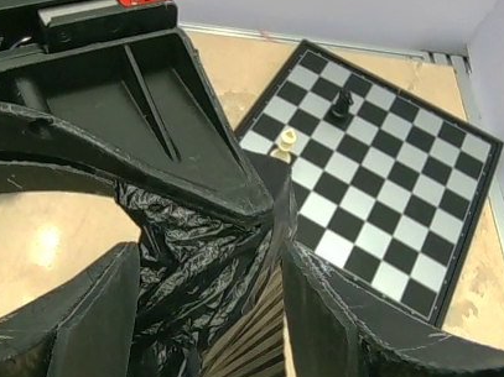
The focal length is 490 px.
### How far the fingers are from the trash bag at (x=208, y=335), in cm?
about 4.0 centimetres

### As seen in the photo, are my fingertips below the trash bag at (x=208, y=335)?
no

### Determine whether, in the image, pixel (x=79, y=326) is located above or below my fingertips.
below

